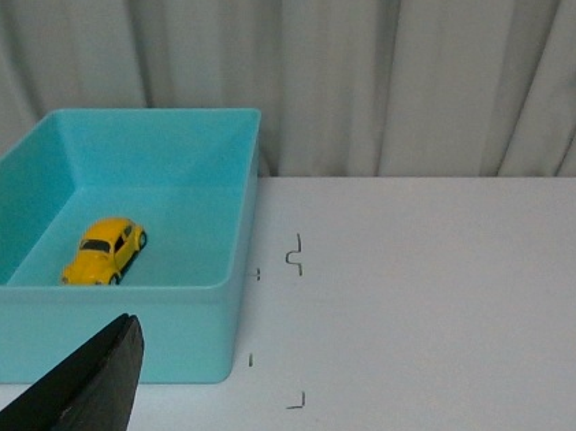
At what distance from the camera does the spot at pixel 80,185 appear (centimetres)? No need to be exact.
Its depth is about 64 centimetres.
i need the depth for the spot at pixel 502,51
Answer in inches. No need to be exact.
Estimated at 22 inches.
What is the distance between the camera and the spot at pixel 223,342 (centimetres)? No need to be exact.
It's about 38 centimetres away.
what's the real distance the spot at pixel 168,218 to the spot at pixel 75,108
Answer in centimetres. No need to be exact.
16 centimetres
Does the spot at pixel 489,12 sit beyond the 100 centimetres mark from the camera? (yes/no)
No
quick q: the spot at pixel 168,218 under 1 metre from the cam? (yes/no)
Yes
